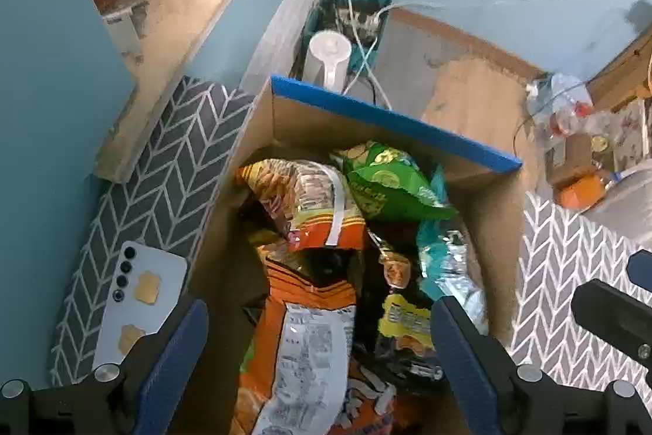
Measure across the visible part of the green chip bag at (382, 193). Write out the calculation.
True size ≈ 5.4 cm
Endpoints: (362, 211), (417, 165)
Size in pixels = √((417 - 362)² + (211 - 165)²) = 72 px
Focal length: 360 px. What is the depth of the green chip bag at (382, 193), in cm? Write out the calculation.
Depth = focal length × true size / size in pixels = 360 × 5.4 / 72 = 27.0 cm
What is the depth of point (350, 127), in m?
0.298
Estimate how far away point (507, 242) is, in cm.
26.3
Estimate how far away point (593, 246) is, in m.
0.373
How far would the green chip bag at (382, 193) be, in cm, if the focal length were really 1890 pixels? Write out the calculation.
Depth = focal length × true size / size in pixels = 1890 × 5.4 / 72 = 141.8 cm
